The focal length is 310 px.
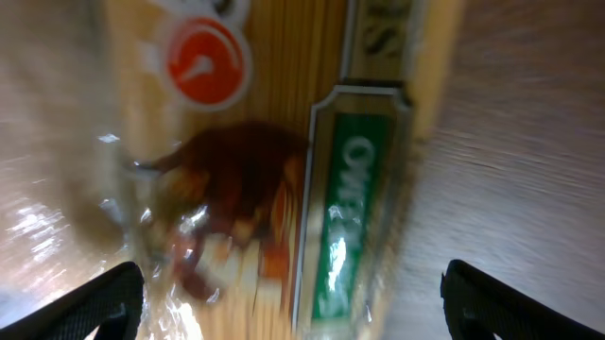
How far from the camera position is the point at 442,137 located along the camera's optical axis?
0.353ft

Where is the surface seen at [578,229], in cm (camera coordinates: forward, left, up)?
(12.2, -11.0, -2.3)

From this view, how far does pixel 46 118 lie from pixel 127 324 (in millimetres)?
74

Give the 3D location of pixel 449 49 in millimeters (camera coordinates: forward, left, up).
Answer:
(97, -46, 39)

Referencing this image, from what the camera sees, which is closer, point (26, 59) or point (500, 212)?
point (26, 59)

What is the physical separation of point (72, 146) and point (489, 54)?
144mm

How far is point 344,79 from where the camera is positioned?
0.305 ft

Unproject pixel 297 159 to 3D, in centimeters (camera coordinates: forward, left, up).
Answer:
(10.2, 0.2, 0.4)

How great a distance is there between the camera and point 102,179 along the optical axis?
111mm

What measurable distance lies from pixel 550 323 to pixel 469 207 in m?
0.06

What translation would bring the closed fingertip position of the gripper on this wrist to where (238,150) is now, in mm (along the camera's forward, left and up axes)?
(7, 21, 40)

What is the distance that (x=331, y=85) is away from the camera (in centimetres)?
9.4

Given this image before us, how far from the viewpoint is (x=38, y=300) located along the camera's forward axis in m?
0.13

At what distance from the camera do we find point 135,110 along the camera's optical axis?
0.327 feet

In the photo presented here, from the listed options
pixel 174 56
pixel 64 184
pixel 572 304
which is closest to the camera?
pixel 174 56

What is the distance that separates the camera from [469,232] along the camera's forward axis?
0.12 m

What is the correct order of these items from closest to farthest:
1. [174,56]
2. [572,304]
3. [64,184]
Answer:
[174,56]
[64,184]
[572,304]

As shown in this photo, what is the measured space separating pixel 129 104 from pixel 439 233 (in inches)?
4.84

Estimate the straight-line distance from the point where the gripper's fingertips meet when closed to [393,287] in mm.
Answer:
57

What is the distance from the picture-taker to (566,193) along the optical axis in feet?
0.38

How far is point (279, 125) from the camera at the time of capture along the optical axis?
100 millimetres

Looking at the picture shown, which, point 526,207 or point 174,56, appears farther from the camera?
point 526,207

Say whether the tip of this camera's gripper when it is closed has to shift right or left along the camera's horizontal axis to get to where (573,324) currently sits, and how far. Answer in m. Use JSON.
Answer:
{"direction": "right", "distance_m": 0.055}

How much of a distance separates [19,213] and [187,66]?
0.301ft

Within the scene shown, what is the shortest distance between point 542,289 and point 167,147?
0.17 meters

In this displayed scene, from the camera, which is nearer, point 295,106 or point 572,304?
point 295,106

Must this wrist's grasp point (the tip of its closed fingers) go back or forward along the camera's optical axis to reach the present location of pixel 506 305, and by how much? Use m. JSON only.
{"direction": "back", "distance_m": 0.025}
